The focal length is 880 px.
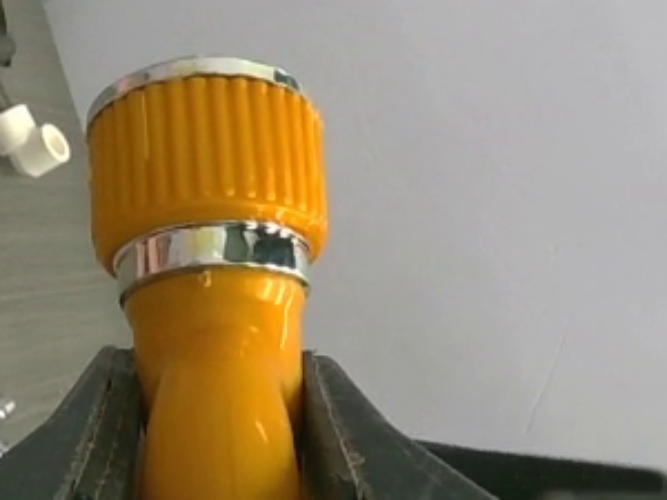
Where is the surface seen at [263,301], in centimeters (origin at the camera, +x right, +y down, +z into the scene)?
(-1.0, 0.7, 12.4)

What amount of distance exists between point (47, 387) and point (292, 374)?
1.901 ft

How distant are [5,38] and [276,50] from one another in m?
0.26

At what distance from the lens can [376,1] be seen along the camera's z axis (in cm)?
82.8

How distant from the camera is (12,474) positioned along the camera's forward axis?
0.290ft

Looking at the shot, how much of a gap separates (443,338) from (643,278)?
0.18 metres

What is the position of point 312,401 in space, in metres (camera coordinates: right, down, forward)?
(-0.003, 0.021, 0.119)

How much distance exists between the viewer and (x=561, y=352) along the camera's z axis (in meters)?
0.78

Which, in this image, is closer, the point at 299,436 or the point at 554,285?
the point at 299,436

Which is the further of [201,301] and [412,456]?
[201,301]

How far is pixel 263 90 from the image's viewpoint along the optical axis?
0.436ft

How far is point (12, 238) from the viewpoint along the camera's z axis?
67.6 cm

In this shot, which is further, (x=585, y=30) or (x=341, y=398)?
(x=585, y=30)

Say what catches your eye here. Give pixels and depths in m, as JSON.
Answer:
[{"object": "orange tap", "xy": [205, 167], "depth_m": 0.125}]

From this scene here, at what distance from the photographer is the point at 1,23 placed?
73.0 centimetres

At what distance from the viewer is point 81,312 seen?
737 mm

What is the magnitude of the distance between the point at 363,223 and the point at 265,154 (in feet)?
2.28

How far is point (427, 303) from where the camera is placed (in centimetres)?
80.7
